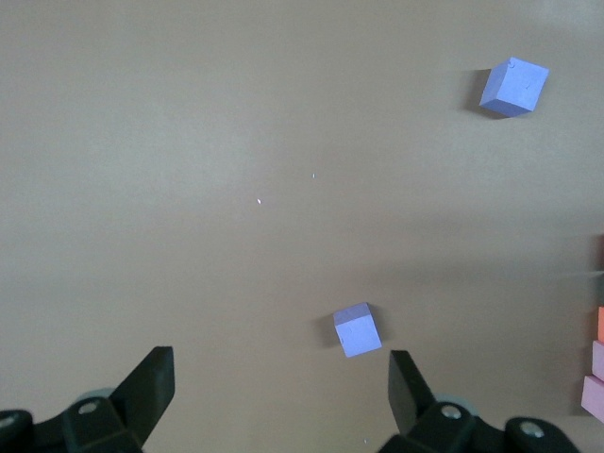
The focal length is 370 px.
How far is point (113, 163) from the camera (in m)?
0.611
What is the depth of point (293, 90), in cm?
59.3
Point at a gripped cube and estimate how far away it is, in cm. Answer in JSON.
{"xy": [514, 84], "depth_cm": 53.4}
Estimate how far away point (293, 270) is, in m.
0.632
